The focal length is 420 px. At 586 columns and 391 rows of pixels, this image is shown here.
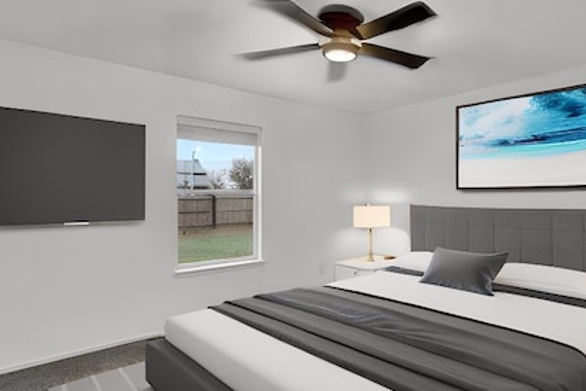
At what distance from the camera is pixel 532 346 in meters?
2.00

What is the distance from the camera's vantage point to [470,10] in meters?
2.42

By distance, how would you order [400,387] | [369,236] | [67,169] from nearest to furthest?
[400,387] < [67,169] < [369,236]

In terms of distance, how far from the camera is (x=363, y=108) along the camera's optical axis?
5.12 metres

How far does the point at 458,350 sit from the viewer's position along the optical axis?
1.92m

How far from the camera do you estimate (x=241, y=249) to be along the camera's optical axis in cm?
478

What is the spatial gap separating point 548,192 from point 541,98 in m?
0.85

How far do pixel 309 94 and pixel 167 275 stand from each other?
2.32m

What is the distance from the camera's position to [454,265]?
10.8 ft

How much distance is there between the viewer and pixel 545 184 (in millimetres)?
3499

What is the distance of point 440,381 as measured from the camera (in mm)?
1710

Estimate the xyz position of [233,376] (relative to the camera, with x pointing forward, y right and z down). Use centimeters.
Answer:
(211, -28, 89)

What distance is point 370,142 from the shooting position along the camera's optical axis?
5.37 m

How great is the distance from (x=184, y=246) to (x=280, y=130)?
1.63m

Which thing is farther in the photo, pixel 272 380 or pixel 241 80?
pixel 241 80

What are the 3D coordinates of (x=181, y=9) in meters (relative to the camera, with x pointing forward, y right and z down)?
(2.65, -0.66, -1.13)

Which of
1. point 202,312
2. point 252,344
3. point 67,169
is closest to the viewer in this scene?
point 252,344

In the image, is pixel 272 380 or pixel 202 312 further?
pixel 202 312

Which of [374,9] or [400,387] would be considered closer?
[400,387]

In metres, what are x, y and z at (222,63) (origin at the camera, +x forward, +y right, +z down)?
(3.64, -0.57, -1.12)

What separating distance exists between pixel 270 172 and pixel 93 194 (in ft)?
5.76

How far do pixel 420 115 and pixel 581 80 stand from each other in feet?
5.58

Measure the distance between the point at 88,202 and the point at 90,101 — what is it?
0.83 m
